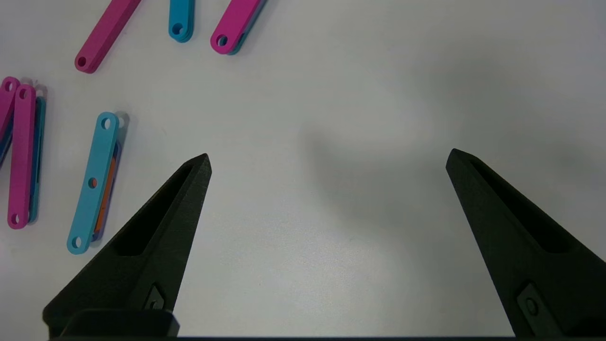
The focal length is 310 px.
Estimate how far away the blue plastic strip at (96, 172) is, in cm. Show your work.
Physical span ≈ 11.8 cm
Edge pixels: (76, 254), (111, 112)
Span in pixels = √((111 − 76)² + (254 − 112)²) = 146 px
Depth = focal length × physical span / span in pixels = 310 × 11.8 / 146 = 25.1 cm
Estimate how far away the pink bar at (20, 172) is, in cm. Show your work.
Physical span ≈ 12.9 cm
Edge pixels: (17, 229), (26, 84)
Span in pixels = √((26 − 17)² + (229 − 84)²) = 145 px
Depth = focal length × physical span / span in pixels = 310 × 12.9 / 145 = 27.6 cm
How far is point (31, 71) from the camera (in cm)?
29.2
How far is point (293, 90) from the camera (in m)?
0.23
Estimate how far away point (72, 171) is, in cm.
27.2
